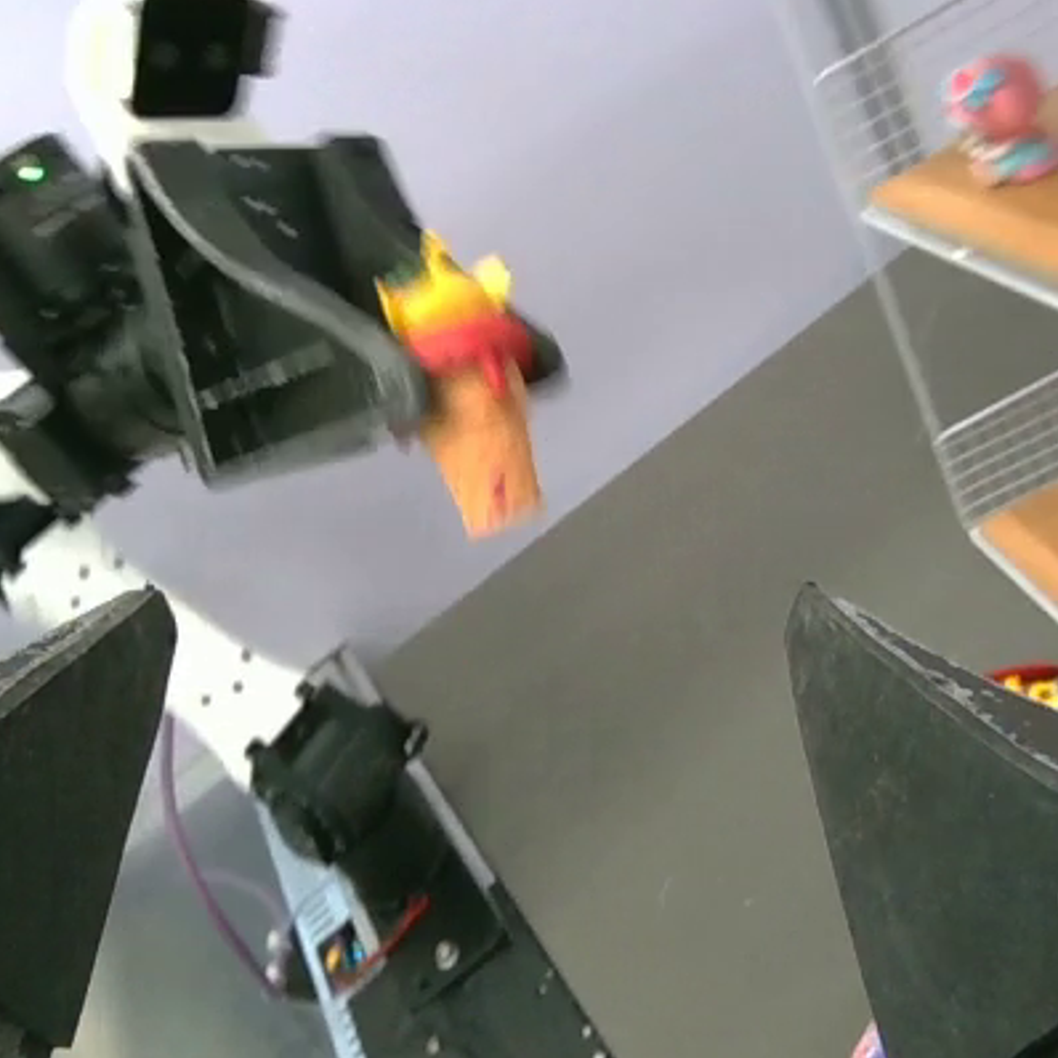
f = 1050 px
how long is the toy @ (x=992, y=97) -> 5.7 cm
